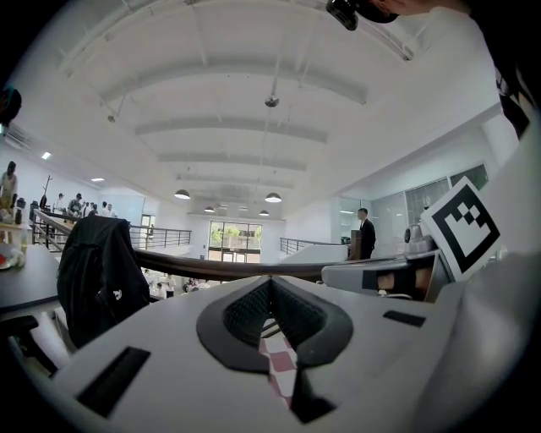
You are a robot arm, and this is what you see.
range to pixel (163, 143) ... 286.4 cm
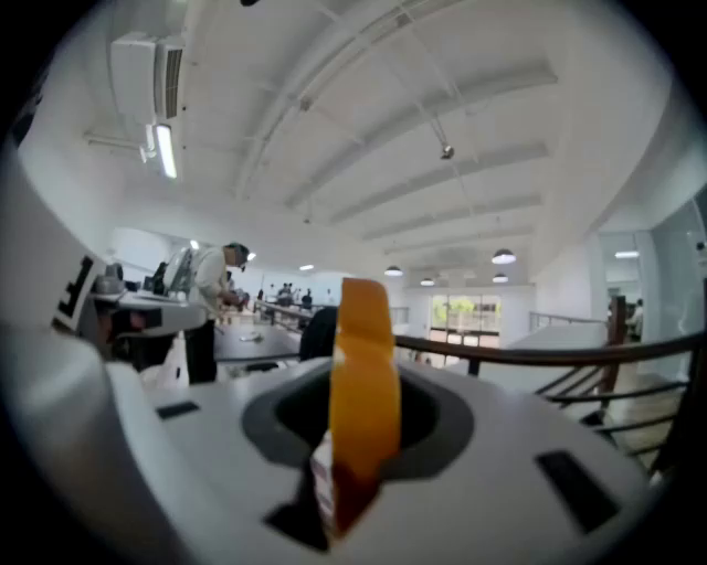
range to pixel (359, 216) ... 453.3 cm
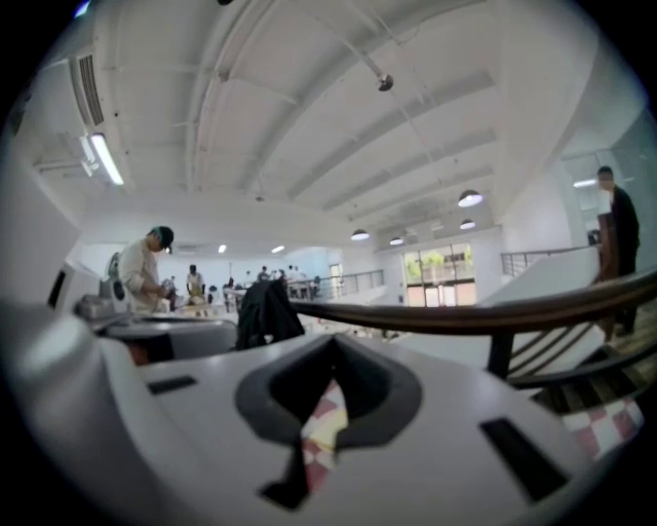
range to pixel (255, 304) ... 65.8 cm
